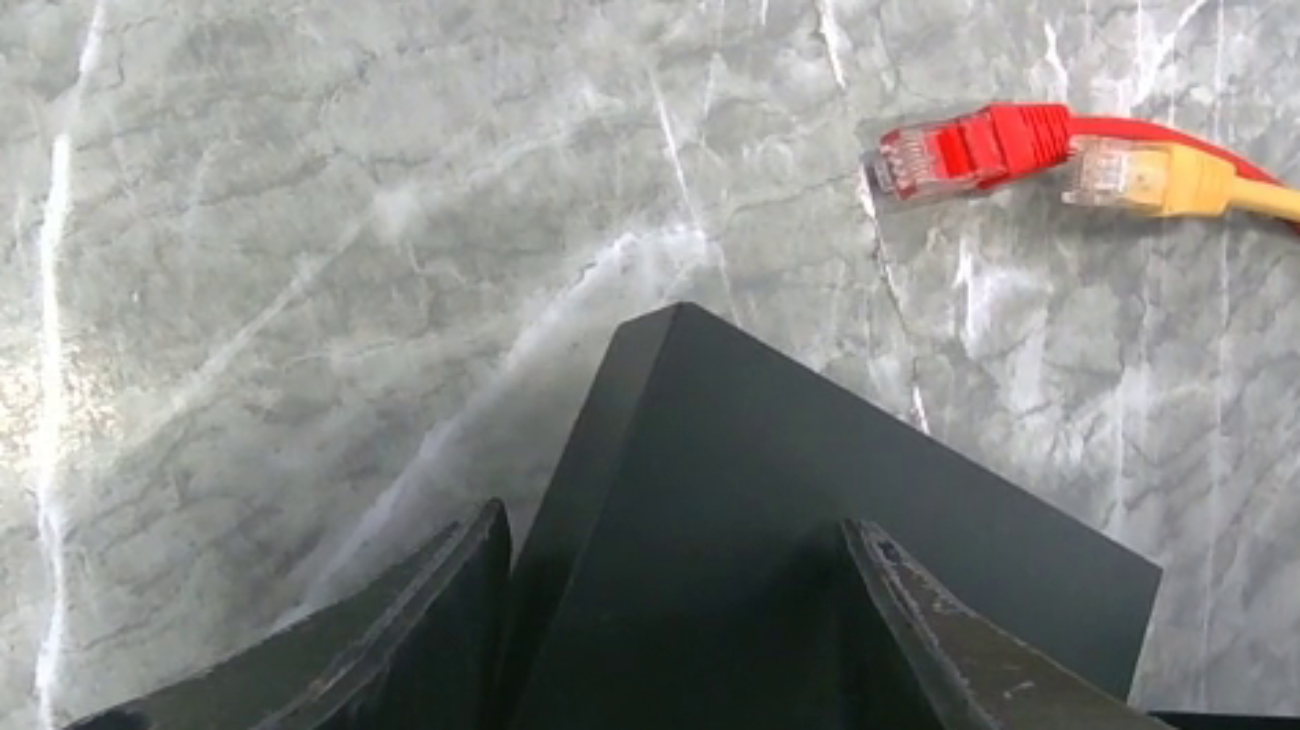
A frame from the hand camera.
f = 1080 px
- What distance separates the red plug @ [961, 155] from the camera in mm? Just the number.
= 187
- Measure the width of the red plug @ [961, 155] from the image. Answer in mm. Just the number.
= 13
- Hey, how wide's the yellow plug @ [1139, 177] in mm? Just the number.
= 13
- i need the depth for the yellow plug @ [1139, 177]
Answer in mm. Just the number.
= 199
